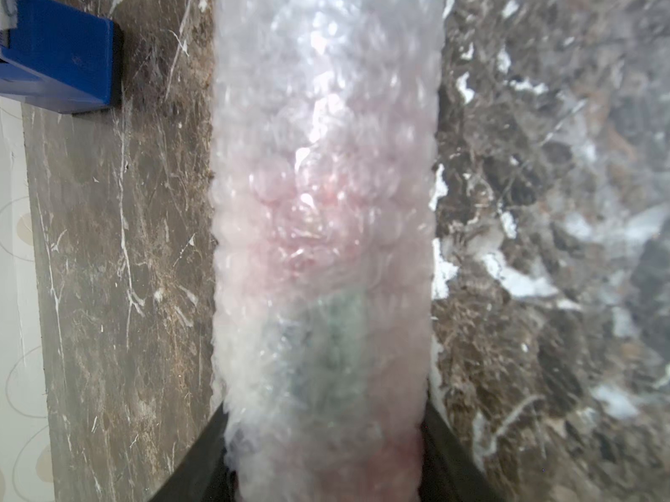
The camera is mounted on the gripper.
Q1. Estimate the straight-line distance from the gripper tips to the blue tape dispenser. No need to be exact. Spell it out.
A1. twenty-nine centimetres

